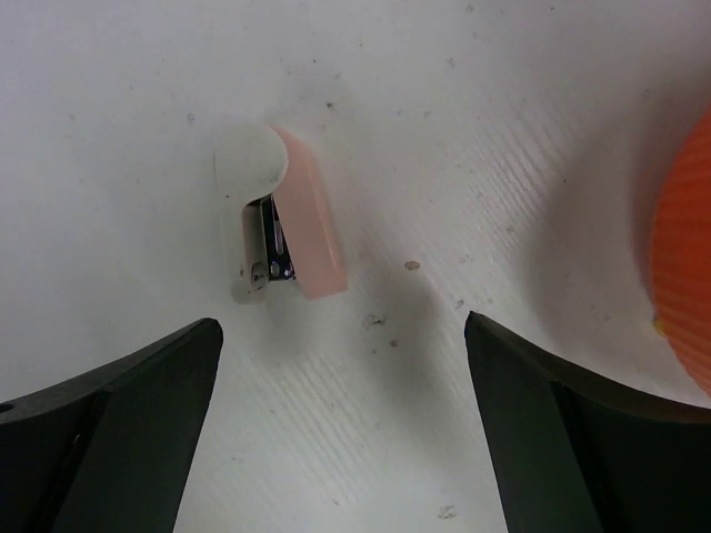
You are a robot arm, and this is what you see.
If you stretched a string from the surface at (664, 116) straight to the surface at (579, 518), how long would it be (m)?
~0.150 m

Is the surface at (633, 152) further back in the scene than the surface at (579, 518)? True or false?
true

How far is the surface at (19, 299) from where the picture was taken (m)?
~0.193 m

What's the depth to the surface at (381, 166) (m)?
~0.171 m

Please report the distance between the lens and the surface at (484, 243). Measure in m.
~0.171 m

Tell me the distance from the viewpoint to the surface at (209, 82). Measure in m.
~0.173 m

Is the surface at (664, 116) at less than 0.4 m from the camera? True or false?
true

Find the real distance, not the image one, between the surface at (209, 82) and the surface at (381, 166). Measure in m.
~0.076 m

